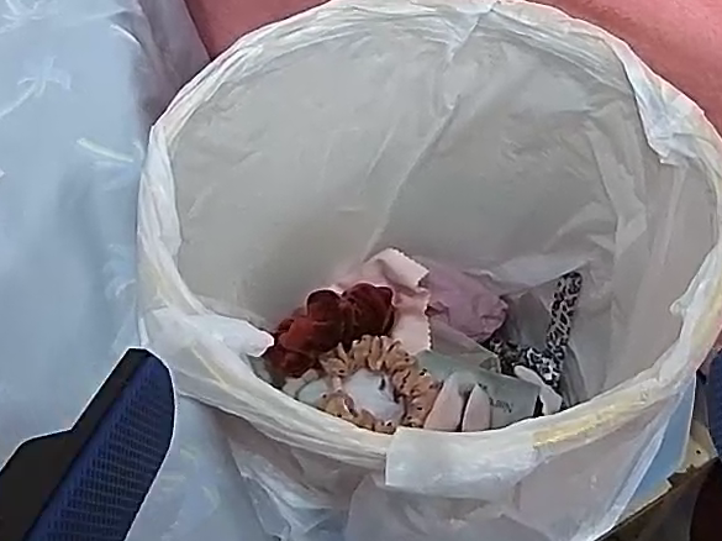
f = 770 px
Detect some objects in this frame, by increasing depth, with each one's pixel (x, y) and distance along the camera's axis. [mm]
beige scrunchie: [416, 390], 414 mm
dark red scrunchie: [328, 320], 424 mm

